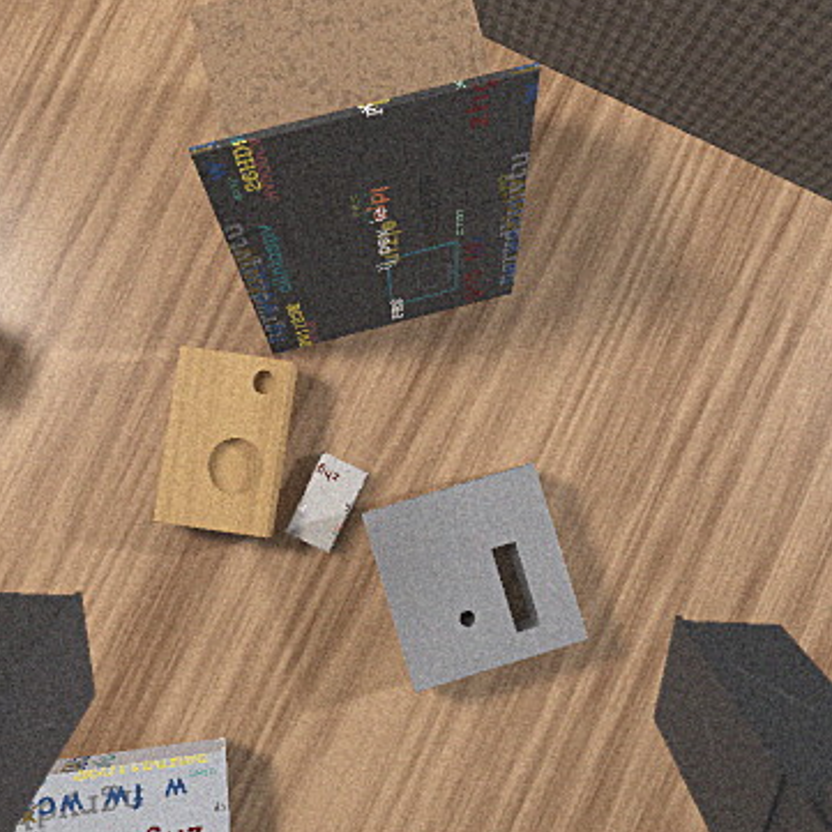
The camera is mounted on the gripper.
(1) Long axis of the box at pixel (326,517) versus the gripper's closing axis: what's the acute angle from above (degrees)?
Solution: About 67°.
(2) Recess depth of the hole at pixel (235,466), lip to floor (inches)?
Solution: About 0.2 inches.
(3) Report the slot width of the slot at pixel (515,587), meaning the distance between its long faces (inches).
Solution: About 0.5 inches.
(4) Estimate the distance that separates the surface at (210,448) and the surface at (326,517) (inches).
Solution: About 3.0 inches.
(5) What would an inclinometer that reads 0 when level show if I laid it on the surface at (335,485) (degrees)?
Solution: About 0°.
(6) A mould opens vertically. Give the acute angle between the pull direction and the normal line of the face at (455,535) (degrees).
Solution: About 0°.
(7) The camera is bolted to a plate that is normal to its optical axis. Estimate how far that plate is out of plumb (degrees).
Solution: About 82°.
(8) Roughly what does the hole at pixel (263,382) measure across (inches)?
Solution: About 0.5 inches.
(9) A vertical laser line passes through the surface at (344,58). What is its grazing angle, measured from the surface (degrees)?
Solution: About 90°.
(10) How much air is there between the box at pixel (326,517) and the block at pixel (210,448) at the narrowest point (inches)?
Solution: About 0.3 inches.
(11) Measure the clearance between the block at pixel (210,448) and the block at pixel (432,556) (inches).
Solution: About 2.0 inches.
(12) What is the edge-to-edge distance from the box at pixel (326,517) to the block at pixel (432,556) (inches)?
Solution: About 0.3 inches.
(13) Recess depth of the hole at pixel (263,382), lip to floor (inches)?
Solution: About 0.2 inches.
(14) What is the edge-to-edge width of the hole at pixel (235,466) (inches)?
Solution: About 1.2 inches.
